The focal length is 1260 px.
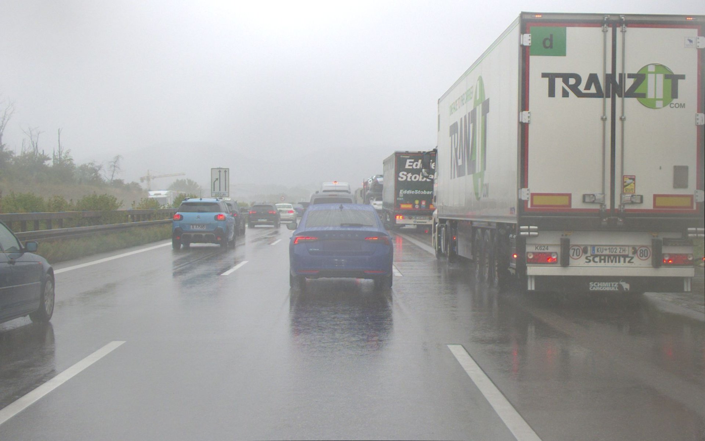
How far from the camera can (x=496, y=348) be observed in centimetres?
1697

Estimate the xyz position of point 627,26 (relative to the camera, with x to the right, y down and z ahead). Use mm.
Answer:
(3748, -2544, 16992)

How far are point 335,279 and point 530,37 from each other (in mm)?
5425

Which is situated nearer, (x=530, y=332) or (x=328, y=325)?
(x=530, y=332)

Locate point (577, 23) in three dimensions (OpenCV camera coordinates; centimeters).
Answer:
(306, -258, 1694)

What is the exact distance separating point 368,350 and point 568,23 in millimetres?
6363

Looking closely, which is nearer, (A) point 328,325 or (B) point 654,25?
(B) point 654,25

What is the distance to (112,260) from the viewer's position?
31.3 metres

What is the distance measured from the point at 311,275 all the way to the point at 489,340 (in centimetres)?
416

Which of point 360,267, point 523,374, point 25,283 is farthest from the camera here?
point 360,267

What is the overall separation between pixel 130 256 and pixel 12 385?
2184cm

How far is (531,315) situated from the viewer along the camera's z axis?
1696 cm

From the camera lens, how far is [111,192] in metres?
39.9

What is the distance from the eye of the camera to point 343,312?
20315 millimetres

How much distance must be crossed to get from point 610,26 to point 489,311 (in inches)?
163

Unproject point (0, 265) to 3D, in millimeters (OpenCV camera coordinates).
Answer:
(-3275, 457, 11777)

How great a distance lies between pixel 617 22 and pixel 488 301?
4.10 m

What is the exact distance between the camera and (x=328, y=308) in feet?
66.4

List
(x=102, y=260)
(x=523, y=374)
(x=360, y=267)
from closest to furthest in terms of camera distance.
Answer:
1. (x=523, y=374)
2. (x=360, y=267)
3. (x=102, y=260)

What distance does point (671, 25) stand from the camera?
16978mm

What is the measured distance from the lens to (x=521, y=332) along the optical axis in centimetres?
1695

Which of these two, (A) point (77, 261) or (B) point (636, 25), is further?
(A) point (77, 261)

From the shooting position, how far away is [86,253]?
32.2 m
